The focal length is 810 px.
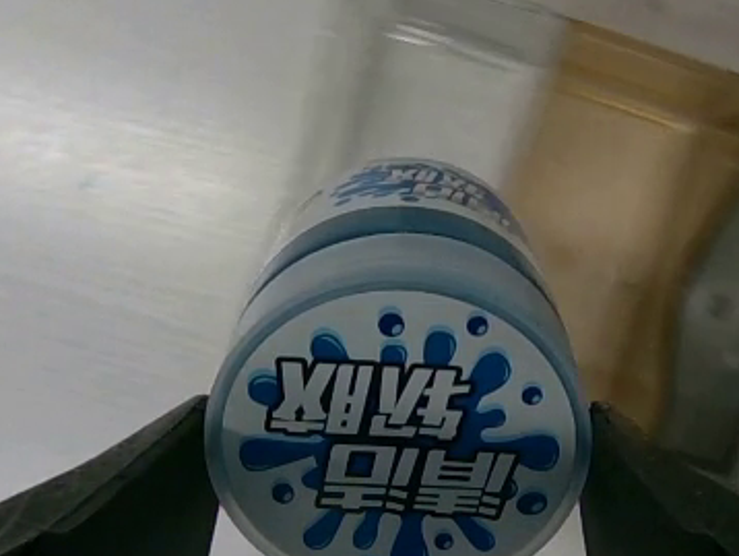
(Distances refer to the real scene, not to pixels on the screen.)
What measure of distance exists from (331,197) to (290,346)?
0.136 ft

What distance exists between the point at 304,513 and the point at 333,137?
0.251m

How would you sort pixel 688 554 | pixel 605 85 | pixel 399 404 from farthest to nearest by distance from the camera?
1. pixel 605 85
2. pixel 399 404
3. pixel 688 554

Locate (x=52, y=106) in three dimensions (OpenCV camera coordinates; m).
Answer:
(-0.137, -0.074, 0.364)

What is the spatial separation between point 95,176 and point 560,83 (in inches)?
8.15

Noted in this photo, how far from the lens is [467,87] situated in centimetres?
35.6

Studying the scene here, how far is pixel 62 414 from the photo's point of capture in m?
0.372

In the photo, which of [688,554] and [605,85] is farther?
[605,85]

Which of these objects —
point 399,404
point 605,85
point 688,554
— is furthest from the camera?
point 605,85

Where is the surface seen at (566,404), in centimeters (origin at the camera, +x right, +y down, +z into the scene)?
(3.0, 1.9, 12.0)

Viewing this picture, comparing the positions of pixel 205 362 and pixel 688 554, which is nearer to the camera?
pixel 688 554

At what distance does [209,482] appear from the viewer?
13.5 cm

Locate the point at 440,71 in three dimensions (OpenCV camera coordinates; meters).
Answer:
(0.031, -0.090, 0.356)

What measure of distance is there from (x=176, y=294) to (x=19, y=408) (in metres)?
0.088

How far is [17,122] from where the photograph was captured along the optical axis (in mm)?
365

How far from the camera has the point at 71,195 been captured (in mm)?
366

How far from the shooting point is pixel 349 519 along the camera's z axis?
129 mm

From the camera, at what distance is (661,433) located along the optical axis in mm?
359

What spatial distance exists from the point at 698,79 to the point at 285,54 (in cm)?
17.2

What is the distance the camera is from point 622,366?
0.357 meters

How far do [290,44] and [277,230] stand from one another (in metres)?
0.080

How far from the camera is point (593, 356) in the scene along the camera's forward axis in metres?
0.359

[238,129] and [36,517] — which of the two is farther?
[238,129]
